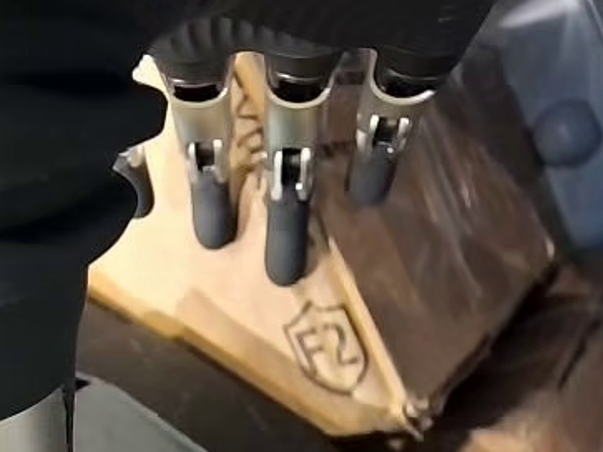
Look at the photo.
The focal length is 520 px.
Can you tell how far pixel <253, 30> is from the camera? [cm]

8.8 cm.

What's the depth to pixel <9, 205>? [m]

0.052 m.

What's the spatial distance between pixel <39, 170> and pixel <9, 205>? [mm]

5 mm.

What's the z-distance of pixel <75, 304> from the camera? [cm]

6.6 cm.

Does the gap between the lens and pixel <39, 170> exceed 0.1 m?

No.

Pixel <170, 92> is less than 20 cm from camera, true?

Yes.

